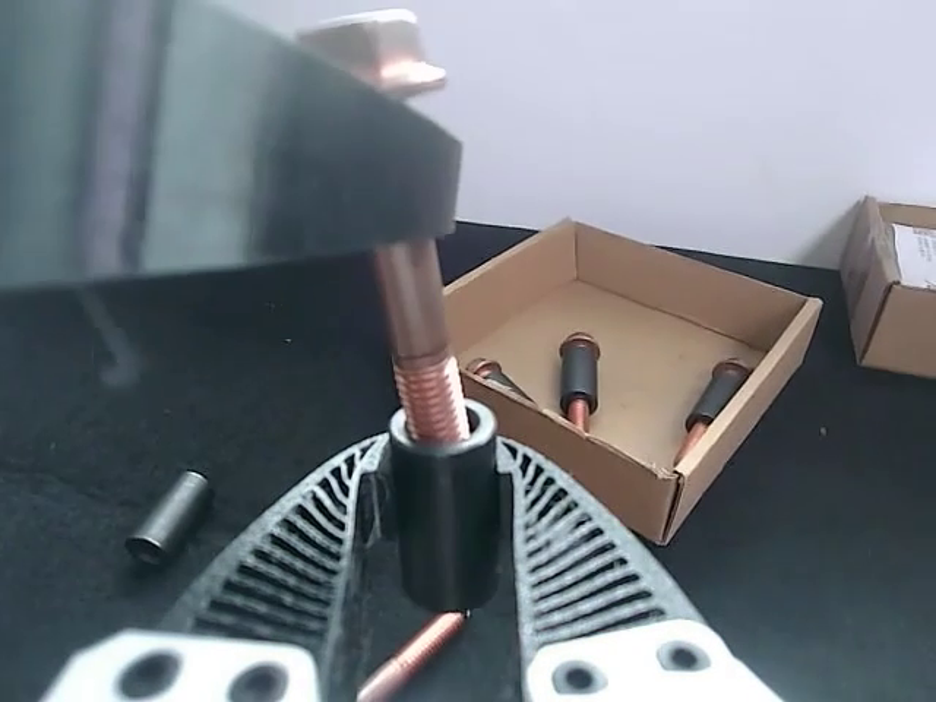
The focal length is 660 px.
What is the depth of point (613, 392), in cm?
35.7
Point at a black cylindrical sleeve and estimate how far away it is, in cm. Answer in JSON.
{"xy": [446, 540], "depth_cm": 12.0}
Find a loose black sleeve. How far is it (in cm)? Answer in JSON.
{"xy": [168, 515], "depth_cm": 29.3}
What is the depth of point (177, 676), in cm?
7.3
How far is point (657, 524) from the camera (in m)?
0.270
